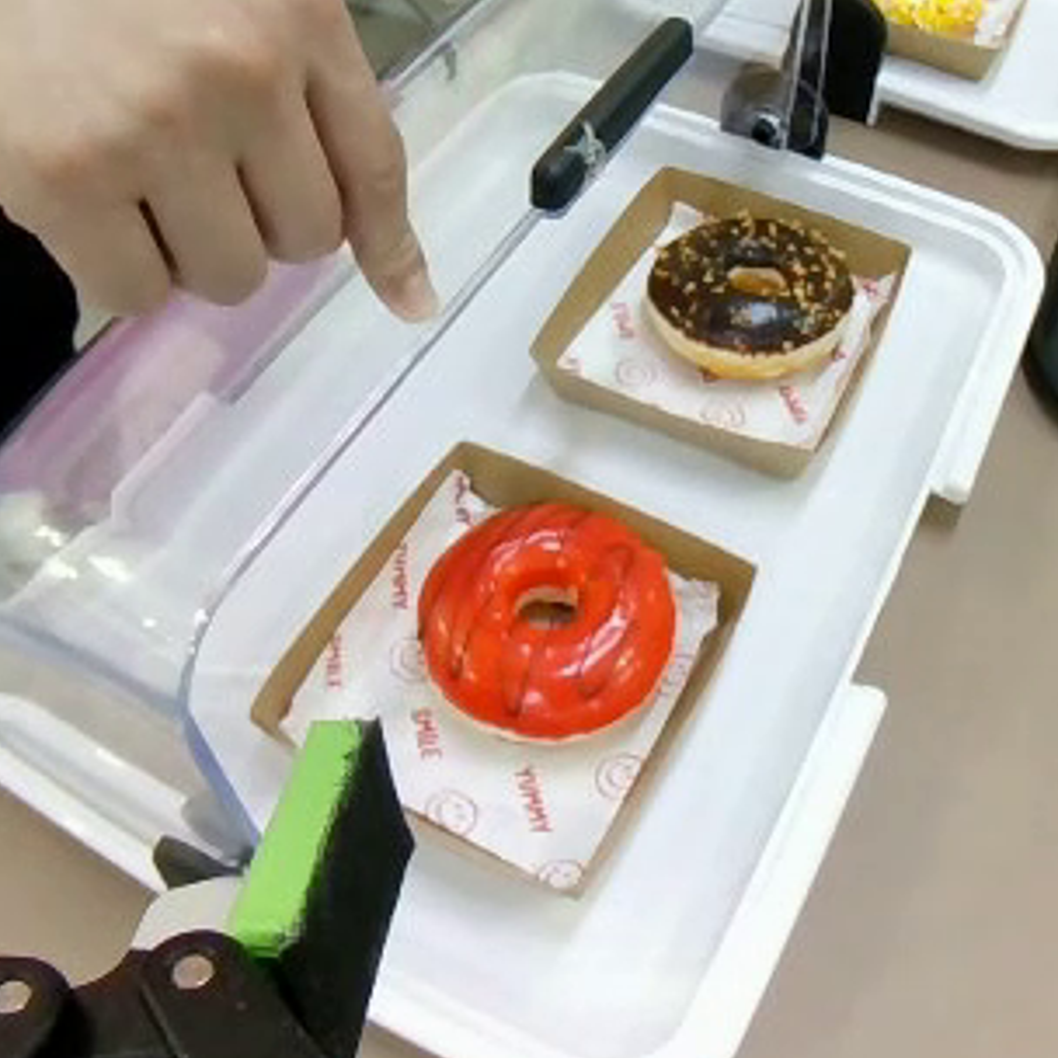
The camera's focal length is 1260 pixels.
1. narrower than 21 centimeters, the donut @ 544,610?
yes
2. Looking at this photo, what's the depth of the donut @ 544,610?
46.1 centimeters
